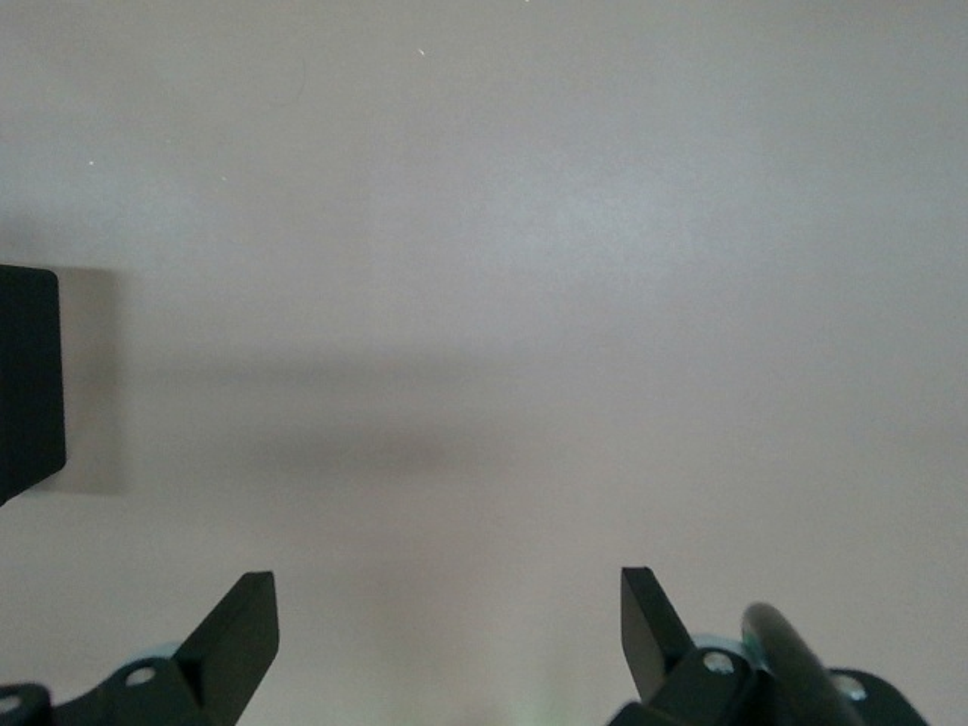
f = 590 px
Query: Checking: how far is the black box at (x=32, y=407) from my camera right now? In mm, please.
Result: 584 mm
